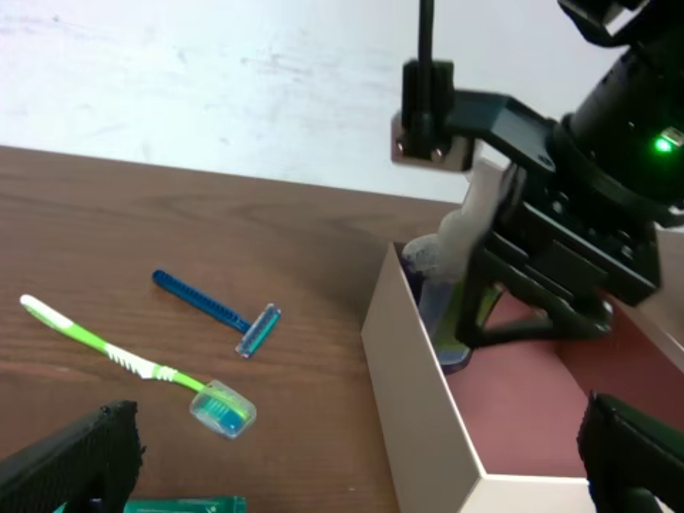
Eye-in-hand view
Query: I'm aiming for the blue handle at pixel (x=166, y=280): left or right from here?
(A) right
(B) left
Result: (B) left
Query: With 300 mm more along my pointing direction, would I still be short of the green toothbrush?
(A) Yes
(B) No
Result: (B) No
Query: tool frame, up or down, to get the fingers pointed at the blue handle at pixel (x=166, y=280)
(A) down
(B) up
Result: (A) down
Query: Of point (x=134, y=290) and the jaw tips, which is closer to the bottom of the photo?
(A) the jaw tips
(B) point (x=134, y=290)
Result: (A) the jaw tips
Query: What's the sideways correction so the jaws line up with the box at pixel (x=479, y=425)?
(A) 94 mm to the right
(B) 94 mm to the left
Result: (A) 94 mm to the right
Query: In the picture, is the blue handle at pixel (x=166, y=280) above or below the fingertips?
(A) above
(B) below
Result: (A) above
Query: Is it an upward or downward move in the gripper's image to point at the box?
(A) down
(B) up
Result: (A) down
